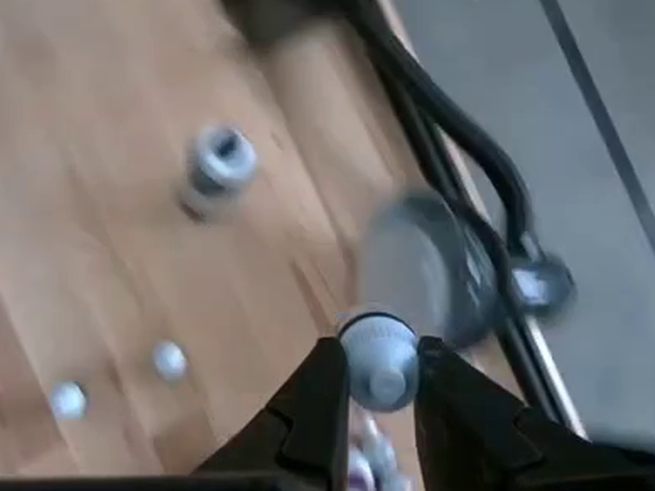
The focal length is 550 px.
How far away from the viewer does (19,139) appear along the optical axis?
35.4cm

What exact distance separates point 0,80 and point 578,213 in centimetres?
158.8

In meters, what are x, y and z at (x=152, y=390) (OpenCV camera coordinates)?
(-0.114, 0.095, 0.352)

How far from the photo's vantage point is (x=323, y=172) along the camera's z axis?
42.9 centimetres

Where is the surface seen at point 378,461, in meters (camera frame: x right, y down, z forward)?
(0.034, 0.143, 0.354)

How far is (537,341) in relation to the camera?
446 mm

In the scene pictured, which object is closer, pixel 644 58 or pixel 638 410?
pixel 638 410

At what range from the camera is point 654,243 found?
170.9cm

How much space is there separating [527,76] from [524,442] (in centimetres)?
178.4

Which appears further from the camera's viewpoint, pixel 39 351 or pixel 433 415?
pixel 39 351

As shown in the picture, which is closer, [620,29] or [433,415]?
[433,415]

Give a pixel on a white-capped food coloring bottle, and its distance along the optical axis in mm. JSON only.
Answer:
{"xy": [377, 361], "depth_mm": 100}

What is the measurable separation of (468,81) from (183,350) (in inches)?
55.88

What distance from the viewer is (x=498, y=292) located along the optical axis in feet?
1.125

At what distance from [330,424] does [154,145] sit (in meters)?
0.351

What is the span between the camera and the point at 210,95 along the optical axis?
1.337 feet

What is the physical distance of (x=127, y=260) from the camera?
36.3 cm

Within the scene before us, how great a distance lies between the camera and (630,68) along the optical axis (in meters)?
1.829
